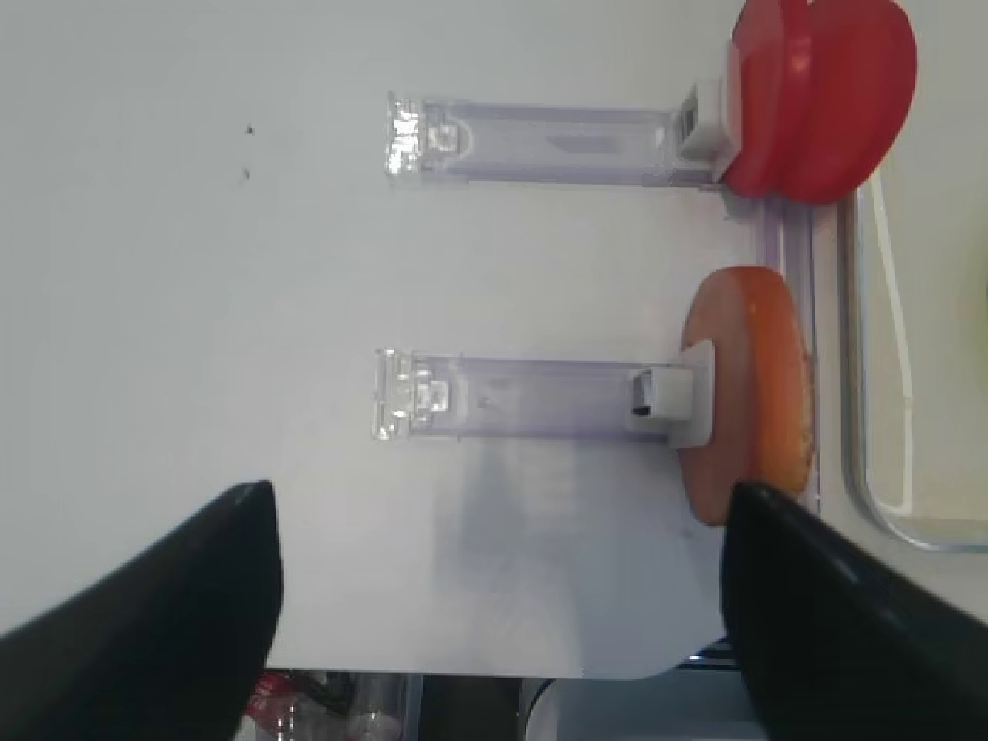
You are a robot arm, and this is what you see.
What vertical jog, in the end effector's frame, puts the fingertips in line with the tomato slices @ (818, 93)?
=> up by 52mm
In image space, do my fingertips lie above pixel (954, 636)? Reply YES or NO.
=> YES
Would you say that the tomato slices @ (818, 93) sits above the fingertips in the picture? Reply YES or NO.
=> YES
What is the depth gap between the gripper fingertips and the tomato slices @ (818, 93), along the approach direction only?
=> 179mm
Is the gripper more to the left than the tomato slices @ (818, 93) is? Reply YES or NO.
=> YES
